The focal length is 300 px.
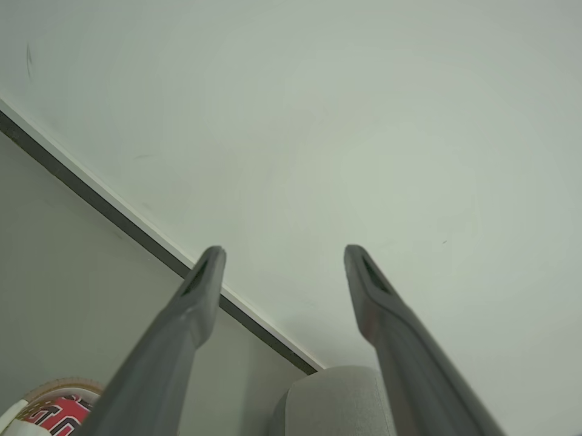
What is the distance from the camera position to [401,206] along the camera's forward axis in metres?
0.698

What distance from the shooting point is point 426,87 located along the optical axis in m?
0.575

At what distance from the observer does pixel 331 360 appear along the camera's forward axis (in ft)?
3.191

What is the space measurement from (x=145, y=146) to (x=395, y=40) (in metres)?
0.524

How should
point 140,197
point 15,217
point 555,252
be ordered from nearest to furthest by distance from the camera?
point 15,217, point 140,197, point 555,252

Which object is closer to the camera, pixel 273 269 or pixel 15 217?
pixel 15 217

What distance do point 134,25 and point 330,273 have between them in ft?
2.239

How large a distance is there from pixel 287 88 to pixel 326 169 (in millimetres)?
183

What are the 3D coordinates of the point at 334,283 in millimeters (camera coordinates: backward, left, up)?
(-810, -120, -181)

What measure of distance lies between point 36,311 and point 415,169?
30.60 inches

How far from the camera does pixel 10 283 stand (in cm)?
45.6

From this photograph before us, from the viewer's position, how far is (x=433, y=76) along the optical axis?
565 millimetres

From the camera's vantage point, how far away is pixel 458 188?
0.677 m

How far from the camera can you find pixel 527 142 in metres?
0.628

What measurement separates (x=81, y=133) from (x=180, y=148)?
210 millimetres

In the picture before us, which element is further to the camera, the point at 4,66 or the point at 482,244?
the point at 482,244

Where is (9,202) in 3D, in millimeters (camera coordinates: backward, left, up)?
(-524, 541, 31)

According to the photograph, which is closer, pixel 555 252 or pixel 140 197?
pixel 140 197

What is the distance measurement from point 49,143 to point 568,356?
1.642 m

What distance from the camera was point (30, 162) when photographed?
0.604 metres

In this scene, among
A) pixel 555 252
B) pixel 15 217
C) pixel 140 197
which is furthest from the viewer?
pixel 555 252

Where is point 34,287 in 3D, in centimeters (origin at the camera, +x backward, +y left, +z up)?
(-48.2, 45.5, -12.3)

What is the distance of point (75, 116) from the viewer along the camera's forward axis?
1.900 ft
